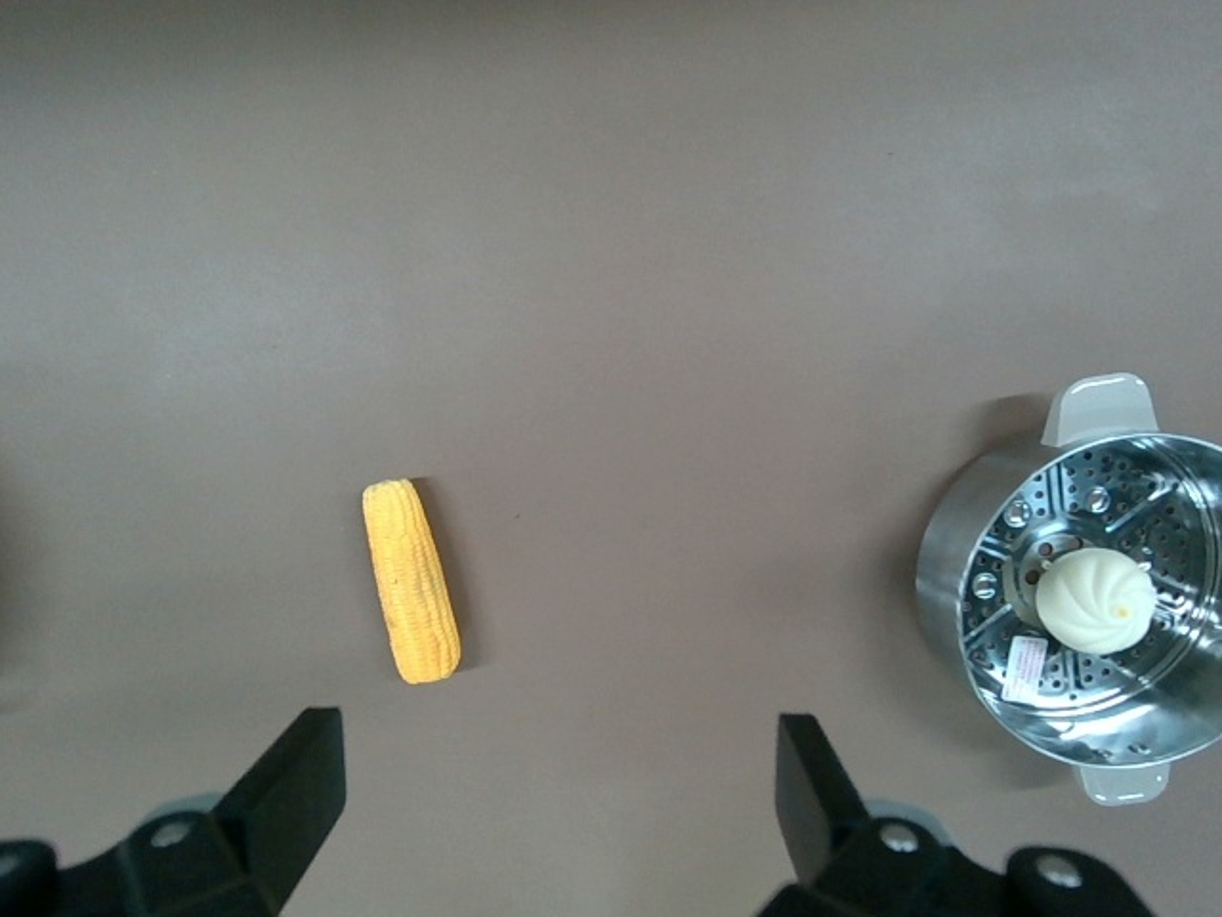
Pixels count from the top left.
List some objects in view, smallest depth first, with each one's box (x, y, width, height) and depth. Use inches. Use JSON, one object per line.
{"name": "yellow corn cob", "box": [363, 480, 97, 204], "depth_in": 21.2}
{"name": "metal steamer pot", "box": [916, 374, 306, 430], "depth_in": 21.9}

